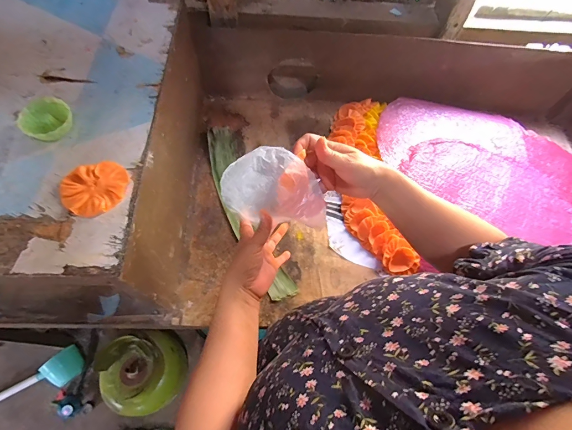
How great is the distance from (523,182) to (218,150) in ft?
2.208

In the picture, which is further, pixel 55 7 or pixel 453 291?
pixel 55 7

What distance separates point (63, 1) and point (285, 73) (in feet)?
1.541

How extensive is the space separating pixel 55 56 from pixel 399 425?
644 millimetres

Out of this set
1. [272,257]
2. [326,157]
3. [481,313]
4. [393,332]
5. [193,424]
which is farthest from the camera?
[272,257]

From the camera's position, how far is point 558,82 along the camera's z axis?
758mm

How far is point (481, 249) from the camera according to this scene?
1.193ft

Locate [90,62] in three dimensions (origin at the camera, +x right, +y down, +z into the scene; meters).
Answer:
(-0.304, -0.237, 0.489)

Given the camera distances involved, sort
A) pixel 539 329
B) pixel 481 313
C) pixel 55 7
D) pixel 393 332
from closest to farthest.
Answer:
pixel 539 329 < pixel 481 313 < pixel 393 332 < pixel 55 7

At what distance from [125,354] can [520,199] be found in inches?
45.37

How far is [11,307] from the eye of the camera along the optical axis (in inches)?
21.50

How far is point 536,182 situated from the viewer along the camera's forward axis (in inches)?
26.84

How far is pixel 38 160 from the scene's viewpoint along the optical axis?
0.407 metres

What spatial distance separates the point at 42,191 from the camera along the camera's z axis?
390 mm

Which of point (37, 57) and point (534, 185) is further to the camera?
point (534, 185)

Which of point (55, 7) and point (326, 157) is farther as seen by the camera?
point (55, 7)

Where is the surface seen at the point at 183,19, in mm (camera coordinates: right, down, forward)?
(-188, -360, 578)

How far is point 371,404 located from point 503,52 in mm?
914

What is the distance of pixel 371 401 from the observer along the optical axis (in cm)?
22.4

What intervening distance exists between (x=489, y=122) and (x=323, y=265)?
532 millimetres

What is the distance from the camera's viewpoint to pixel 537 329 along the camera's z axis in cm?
20.7

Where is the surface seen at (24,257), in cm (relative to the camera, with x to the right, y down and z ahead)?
(-29.1, 4.8, 34.9)

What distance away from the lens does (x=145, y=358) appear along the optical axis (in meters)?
0.982
